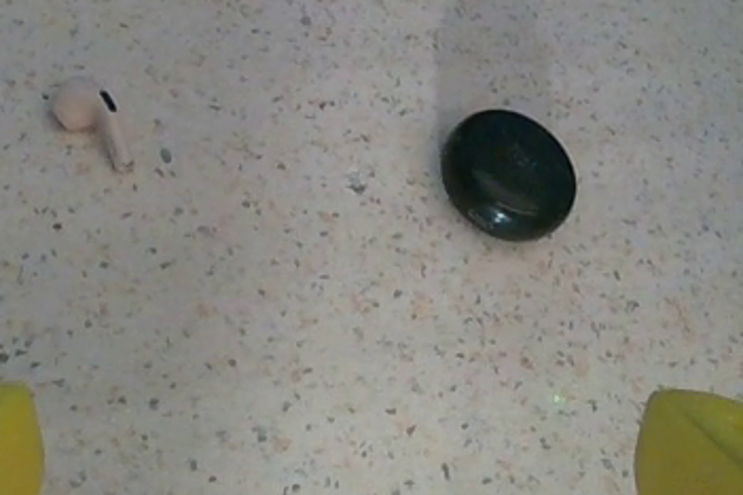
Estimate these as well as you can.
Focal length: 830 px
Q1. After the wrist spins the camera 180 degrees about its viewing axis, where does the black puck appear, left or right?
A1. left

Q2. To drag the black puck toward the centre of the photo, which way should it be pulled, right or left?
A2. left

